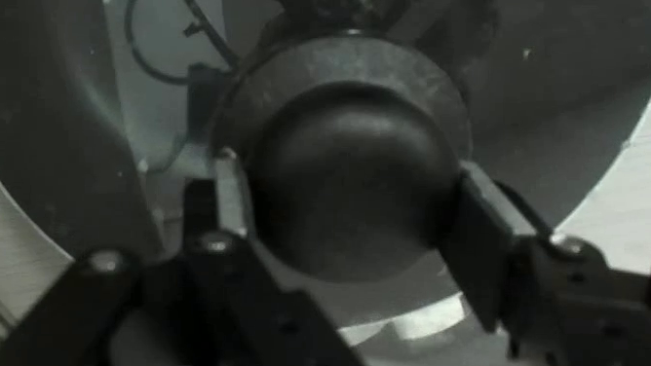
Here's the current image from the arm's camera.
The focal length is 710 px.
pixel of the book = no book in view
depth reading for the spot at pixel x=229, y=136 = 17.0 cm
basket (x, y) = no basket in view
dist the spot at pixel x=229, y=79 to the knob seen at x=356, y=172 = 6.5 cm
